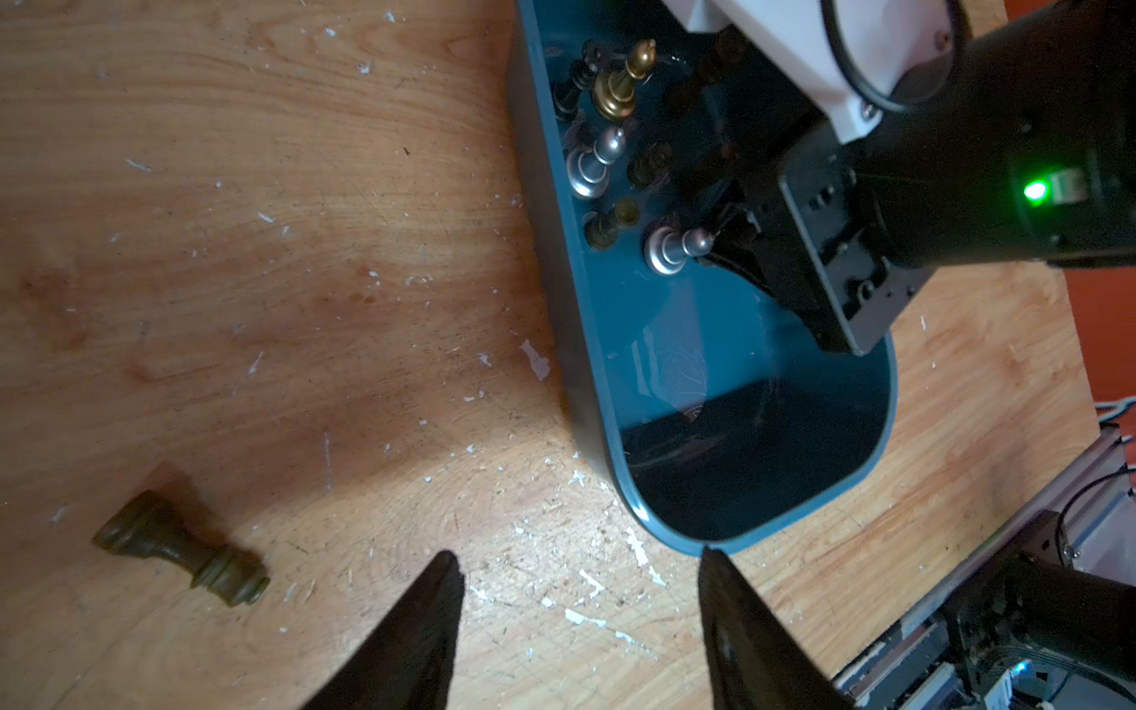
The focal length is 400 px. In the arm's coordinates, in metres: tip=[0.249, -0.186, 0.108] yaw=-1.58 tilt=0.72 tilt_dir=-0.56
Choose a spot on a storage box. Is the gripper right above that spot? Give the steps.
Storage box: at (677, 344)
Going straight down, the gripper lands at: (489, 488)
Offset right in the picture: about 0.102 m
Offset up in the picture: about 0.066 m
Picture right, in the arm's axes = (cos(yaw), sin(yaw)) = (cos(-1.58), sin(-1.58)) = (-0.009, -1.000)
Picture up, in the arm's axes = (-sin(yaw), cos(yaw)) = (1.000, -0.009)
Move = offset right * picture right + offset up * picture up = 0.102 * (-0.009, -1.000) + 0.066 * (1.000, -0.009) = (0.065, -0.103) m
Goal = tip + move = (0.249, -0.186) + (0.065, -0.103) = (0.314, -0.289) m
Length of the move = sqrt(0.065^2 + (-0.103)^2) = 0.122 m
Lined up (within 0.02 m)? 0.122 >= 0.02, so no
